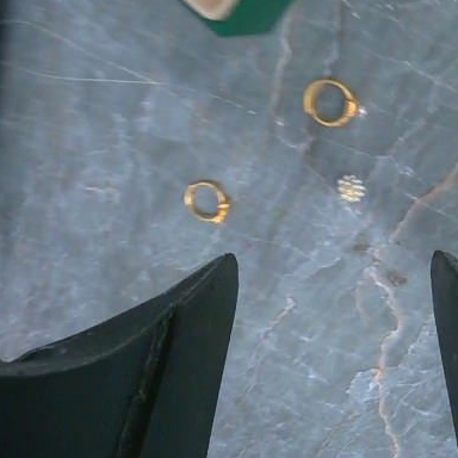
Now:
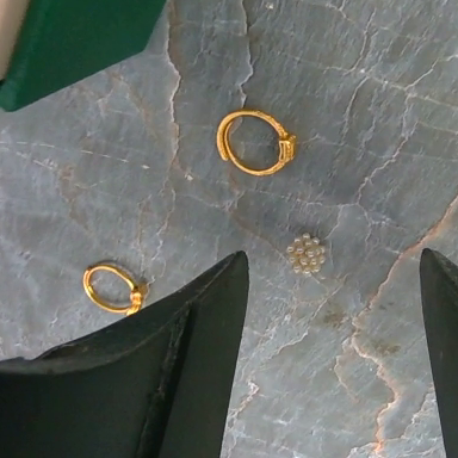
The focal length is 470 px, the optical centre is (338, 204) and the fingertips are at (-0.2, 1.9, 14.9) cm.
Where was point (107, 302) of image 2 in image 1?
[200, 211]
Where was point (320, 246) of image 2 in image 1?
[361, 186]
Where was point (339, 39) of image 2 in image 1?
[395, 41]
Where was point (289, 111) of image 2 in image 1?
[356, 84]
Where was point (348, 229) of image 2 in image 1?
[382, 176]
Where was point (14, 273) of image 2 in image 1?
[139, 182]
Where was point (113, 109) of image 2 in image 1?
[240, 69]
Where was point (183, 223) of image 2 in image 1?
[268, 157]
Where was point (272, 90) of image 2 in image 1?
[348, 68]
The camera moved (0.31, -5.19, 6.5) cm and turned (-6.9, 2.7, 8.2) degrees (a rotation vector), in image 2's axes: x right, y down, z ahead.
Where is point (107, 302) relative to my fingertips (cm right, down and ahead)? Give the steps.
In image 1: (200, 211)
Lens distortion: small
Without the rotation = (200, 211) rotated by (6.9, -2.7, -8.2) degrees = (174, 176)
Shift in y = 176 - 302 = -126 px
Pixels from centre = 176 - 204 = -28 px
Depth = (focal length * move down - pixels from centre * move ahead) / shift = (470 * (-5.19) - (-28) * 6.5) / (-126) = (-2439.3 - (-182)) / (-126) = -2257.3 / (-126) = 17.9 cm
Right of the camera = (x - centre x) * depth / focal length = (107 - 338) * 17.9 / 470 = -8.8 cm
Down from the camera = (y - centre y) * depth / focal length = (302 - 204) * 17.9 / 470 = 3.7 cm
Offset = (right, down, depth) - fingertips = (-8.8, 3.7, 17.9) - (-0.2, 1.9, 14.9) = (-8.6, 1.8, 3.0) cm
Between the fingers? no
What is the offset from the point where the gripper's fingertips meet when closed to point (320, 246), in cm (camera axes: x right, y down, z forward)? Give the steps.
In image 1: (361, 186)
Lens distortion: small
Without the rotation = (361, 186) rotated by (6.9, -2.7, -8.2) degrees = (332, 127)
Shift in y = 127 - 246 = -119 px
Pixels from centre = 127 - 204 = -77 px
Depth = (focal length * move down - pixels from centre * move ahead) / shift = (470 * (-5.19) - (-77) * 6.5) / (-119) = (-2439.3 - (-500.5)) / (-119) = -1938.8 / (-119) = 16.3 cm
Right of the camera = (x - centre x) * depth / focal length = (320 - 338) * 16.3 / 470 = -0.6 cm
Down from the camera = (y - centre y) * depth / focal length = (246 - 204) * 16.3 / 470 = 1.5 cm
Offset = (right, down, depth) - fingertips = (-0.6, 1.5, 16.3) - (-0.2, 1.9, 14.9) = (-0.4, -0.4, 1.4) cm
Between the fingers? maybe
